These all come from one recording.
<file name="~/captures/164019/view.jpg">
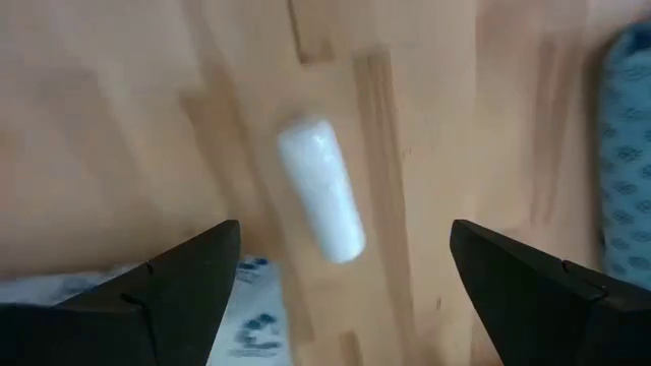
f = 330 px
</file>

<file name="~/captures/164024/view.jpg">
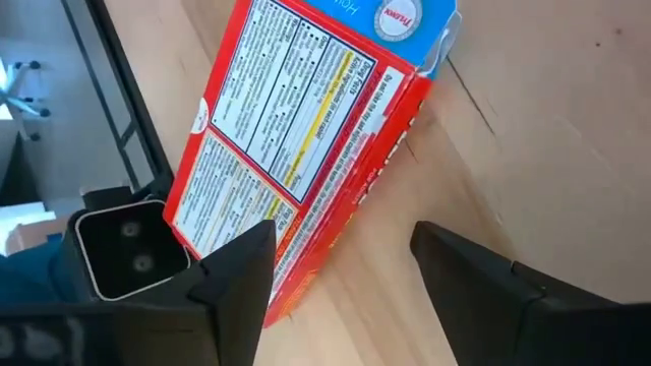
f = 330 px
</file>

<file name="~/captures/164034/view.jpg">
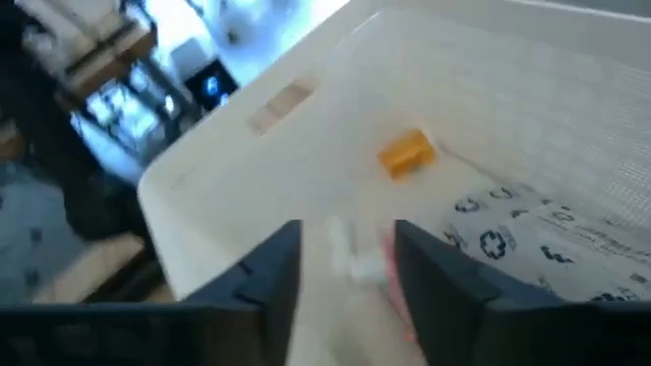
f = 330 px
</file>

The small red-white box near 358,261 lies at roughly 36.7 cm from the camera.
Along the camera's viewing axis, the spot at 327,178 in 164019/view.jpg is 16.0 cm out.
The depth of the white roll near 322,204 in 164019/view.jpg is 16.6 cm.
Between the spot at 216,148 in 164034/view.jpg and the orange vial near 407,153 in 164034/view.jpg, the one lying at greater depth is the orange vial near 407,153 in 164034/view.jpg.
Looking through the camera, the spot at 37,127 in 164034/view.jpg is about 37.2 cm away.
